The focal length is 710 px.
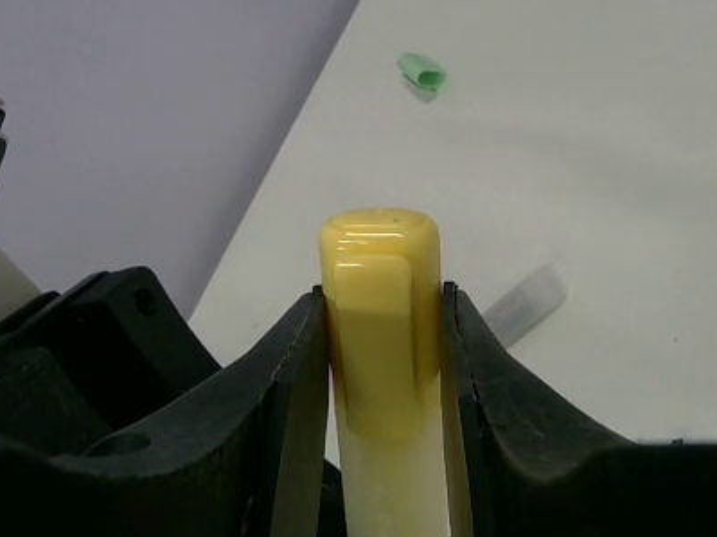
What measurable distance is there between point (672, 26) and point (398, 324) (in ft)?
1.112

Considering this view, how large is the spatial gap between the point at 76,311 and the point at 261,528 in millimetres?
114

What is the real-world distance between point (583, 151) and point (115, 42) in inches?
15.49

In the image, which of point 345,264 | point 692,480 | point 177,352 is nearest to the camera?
point 692,480

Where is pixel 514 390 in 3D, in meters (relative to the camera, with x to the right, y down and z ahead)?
(0.021, 0.016, 0.093)

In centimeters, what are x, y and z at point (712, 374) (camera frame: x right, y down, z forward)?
(15.7, 4.7, 30.6)

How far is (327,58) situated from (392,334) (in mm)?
595

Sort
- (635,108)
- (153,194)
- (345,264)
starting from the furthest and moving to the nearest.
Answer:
(153,194) → (635,108) → (345,264)

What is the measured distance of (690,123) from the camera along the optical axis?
0.358m

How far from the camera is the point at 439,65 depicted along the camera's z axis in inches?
21.00

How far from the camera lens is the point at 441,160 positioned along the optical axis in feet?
1.609

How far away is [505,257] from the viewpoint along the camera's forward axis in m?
0.416

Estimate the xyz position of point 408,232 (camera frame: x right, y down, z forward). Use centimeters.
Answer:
(1.0, -0.7, 13.7)

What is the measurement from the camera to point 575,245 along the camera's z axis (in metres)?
0.384

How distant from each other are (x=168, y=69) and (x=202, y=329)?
0.744 ft

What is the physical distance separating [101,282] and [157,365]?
0.090 feet

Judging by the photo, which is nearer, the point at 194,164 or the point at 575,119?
the point at 575,119

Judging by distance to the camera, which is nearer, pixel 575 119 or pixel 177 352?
pixel 177 352

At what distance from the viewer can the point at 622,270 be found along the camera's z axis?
0.357 meters

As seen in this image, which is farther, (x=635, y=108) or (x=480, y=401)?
(x=635, y=108)

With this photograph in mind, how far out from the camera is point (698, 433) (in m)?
0.302

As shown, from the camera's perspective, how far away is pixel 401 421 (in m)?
0.152

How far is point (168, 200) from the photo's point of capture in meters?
0.648
